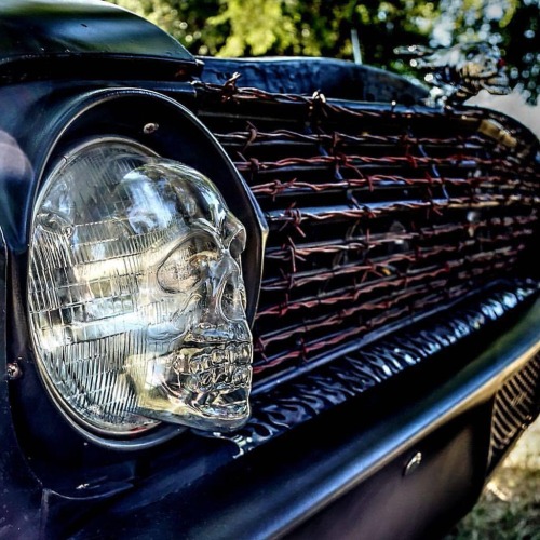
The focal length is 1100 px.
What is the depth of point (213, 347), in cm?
66.6
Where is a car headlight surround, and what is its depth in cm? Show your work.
Location: (77, 289)
Edge pixels: (83, 432), (119, 92)
Apparent size = sqrt((119 - 83)^2 + (432 - 92)^2) = 342 px
Actual size ≈ 19.7 cm
Depth = focal length * actual size / apparent size = 1100 * 19.7 / 342 = 63.4 cm
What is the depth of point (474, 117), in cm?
112.1
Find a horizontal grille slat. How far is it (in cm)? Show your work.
Location: (370, 211)
Edge pixels: (267, 217), (536, 204)
Apparent size = sqrt((536 - 267)^2 + (217 - 204)^2) = 269 px
Actual size ≈ 22.6 cm
Depth = focal length * actual size / apparent size = 1100 * 22.6 / 269 = 92.4 cm
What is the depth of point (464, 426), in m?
0.932
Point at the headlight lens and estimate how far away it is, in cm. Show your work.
Location: (138, 294)
Edge pixels: (102, 138), (171, 421)
Apparent size = sqrt((171 - 102)^2 + (421 - 138)^2) = 291 px
Actual size ≈ 17.2 cm
Depth = focal length * actual size / apparent size = 1100 * 17.2 / 291 = 65.0 cm
